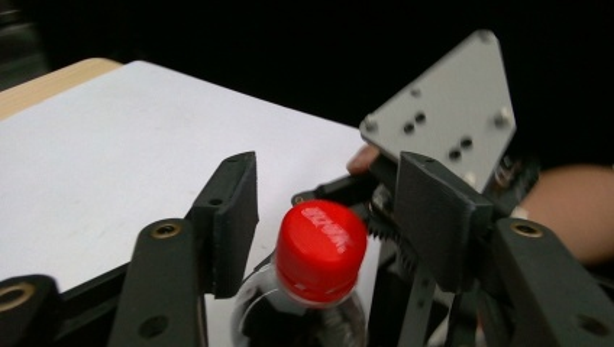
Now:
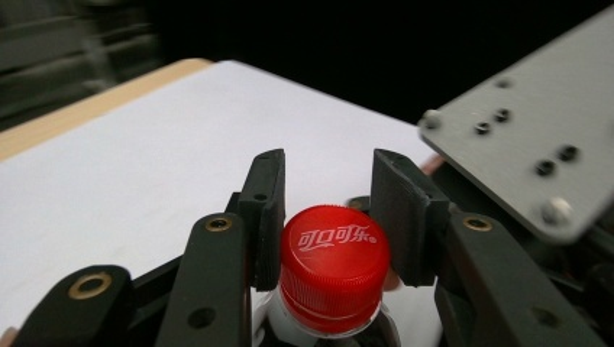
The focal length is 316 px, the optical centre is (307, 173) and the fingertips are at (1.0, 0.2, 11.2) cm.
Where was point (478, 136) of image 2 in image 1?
[405, 134]
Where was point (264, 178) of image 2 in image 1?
[225, 182]
